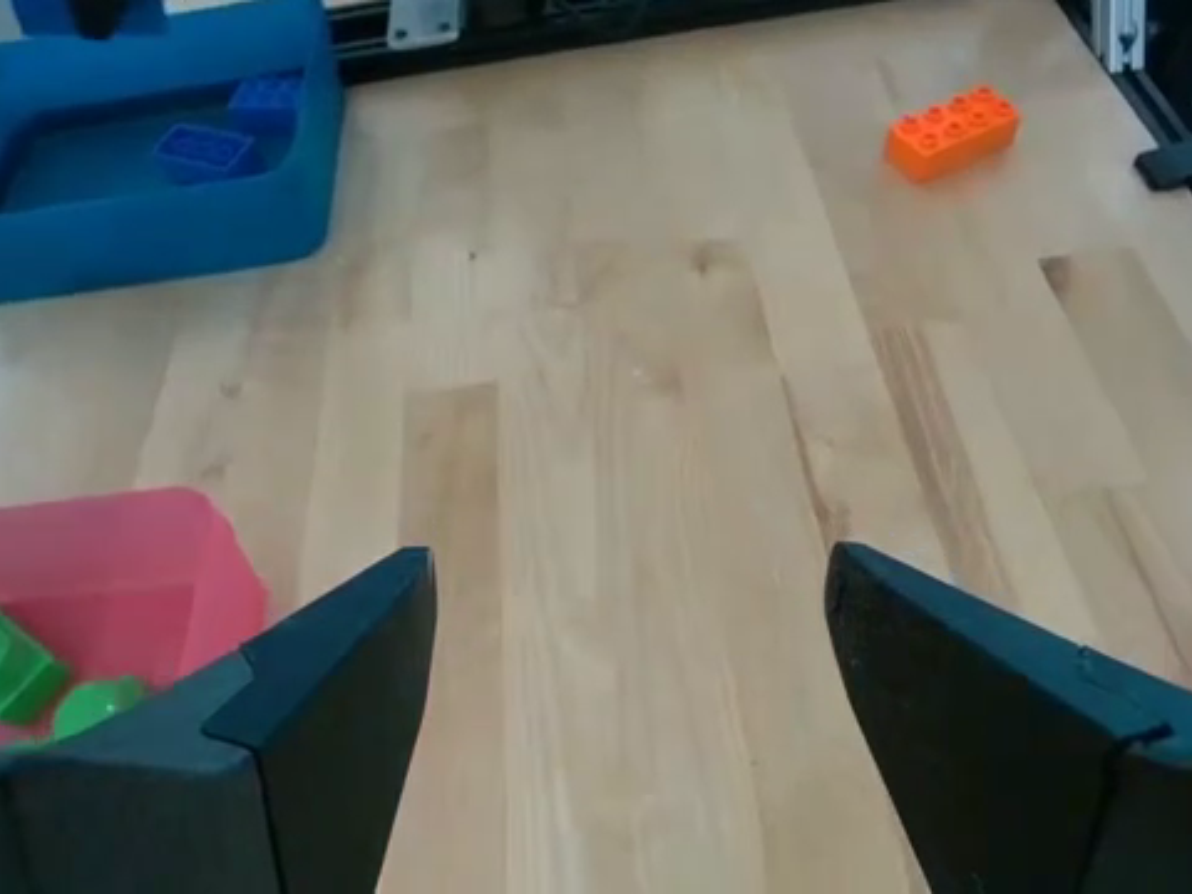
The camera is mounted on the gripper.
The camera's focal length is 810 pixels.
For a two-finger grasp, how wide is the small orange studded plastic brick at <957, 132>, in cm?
Probably around 3.6 cm.

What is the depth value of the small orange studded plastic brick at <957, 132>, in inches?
I'd estimate 17.2 in.

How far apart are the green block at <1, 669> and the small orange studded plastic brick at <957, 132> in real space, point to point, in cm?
About 53.2 cm apart.

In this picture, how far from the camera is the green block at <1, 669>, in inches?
I'd say 12.9 in.

